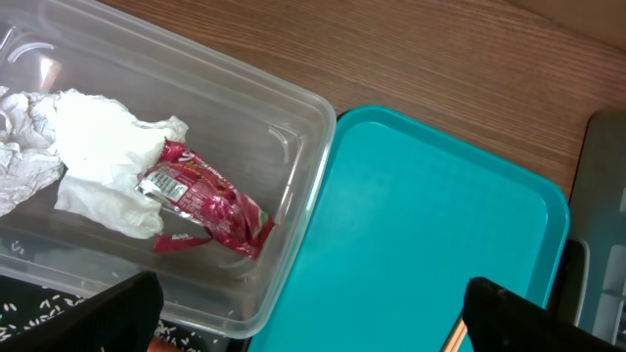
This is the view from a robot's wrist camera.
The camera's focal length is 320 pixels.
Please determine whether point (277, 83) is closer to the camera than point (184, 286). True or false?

true

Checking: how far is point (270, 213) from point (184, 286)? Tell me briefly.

The distance from point (270, 213) to point (184, 286) is 10.7cm.

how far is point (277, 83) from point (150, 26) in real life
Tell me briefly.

As the crow flies, point (150, 26) to point (277, 83) is 9.5cm.

